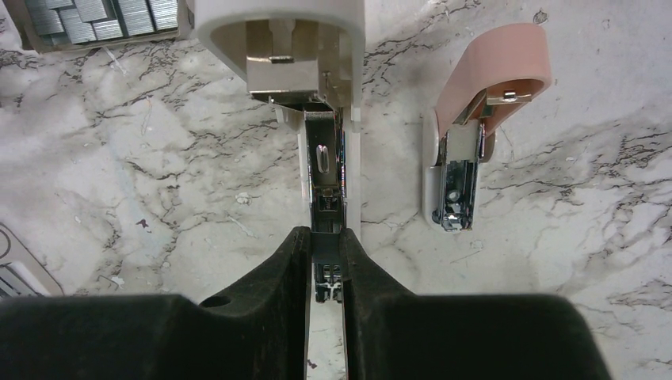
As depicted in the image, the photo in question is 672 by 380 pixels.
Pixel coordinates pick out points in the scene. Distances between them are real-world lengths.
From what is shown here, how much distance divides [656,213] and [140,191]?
0.275 m

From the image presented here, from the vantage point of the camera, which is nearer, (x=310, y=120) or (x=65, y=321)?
(x=65, y=321)

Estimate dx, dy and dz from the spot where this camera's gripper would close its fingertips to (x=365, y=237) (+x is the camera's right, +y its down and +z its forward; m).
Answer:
(0.020, 0.006, 0.041)

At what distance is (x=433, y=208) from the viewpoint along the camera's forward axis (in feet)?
0.565

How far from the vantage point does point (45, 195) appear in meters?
0.190

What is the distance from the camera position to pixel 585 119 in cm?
16.3

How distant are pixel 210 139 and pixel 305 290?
0.101 m

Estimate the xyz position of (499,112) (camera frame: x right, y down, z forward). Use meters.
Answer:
(0.061, -0.030, 0.128)

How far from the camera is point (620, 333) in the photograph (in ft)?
0.677

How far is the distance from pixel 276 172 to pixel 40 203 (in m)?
0.138

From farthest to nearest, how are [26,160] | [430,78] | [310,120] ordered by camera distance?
[26,160] → [430,78] → [310,120]

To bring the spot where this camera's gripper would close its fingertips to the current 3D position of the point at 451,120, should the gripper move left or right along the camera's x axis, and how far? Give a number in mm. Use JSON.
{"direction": "right", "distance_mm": 48}

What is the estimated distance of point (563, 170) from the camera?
6.78 inches

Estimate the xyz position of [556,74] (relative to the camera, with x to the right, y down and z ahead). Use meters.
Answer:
(0.100, -0.054, 0.156)

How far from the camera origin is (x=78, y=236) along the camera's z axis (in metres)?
0.199

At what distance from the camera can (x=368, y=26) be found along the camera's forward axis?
0.152 meters

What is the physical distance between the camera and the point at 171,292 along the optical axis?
213mm

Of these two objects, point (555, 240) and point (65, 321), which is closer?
point (65, 321)

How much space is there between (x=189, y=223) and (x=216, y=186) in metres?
0.029

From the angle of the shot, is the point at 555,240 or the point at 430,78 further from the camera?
the point at 555,240

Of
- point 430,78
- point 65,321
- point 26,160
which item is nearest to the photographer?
point 65,321

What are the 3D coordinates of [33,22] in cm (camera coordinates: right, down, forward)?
(-13.0, -7.2, 14.6)

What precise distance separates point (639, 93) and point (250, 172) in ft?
0.624

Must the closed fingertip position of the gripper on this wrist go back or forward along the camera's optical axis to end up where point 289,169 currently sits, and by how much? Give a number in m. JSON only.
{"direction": "forward", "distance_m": 0.029}

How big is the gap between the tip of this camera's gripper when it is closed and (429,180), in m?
0.058

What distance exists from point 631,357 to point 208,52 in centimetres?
30.1

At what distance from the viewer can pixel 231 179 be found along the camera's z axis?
0.597 feet
